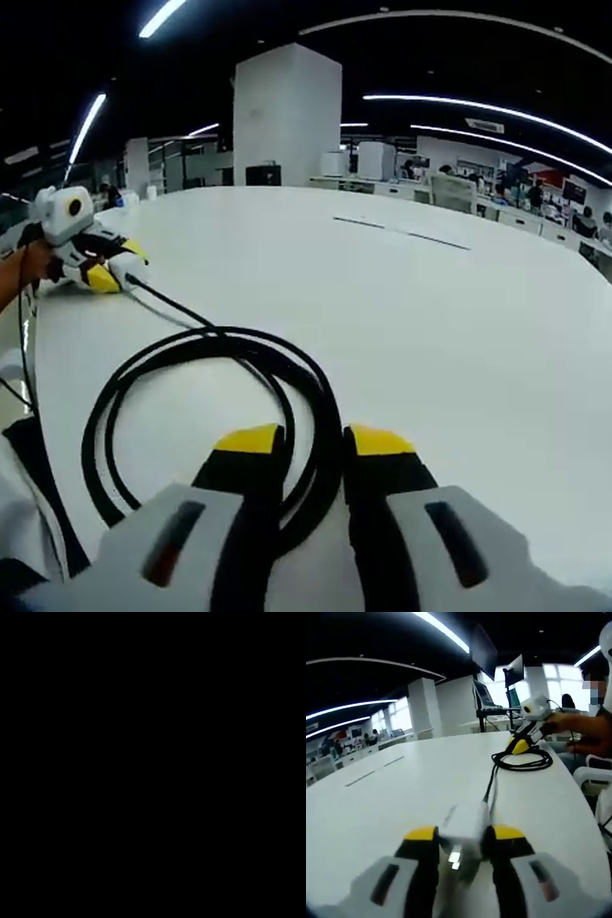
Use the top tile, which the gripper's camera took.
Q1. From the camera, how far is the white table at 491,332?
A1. Around 19.7 cm.

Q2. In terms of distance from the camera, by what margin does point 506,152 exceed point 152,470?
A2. Around 398.8 cm deeper.

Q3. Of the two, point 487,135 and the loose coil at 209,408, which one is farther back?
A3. It would be point 487,135.

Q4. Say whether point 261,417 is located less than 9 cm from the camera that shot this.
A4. No

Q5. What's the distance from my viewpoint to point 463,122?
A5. Looks like 421.9 cm.

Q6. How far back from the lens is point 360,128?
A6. It's roughly 559.7 cm from the lens.

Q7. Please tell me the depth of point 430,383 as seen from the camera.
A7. Roughly 15.1 cm from the viewpoint.

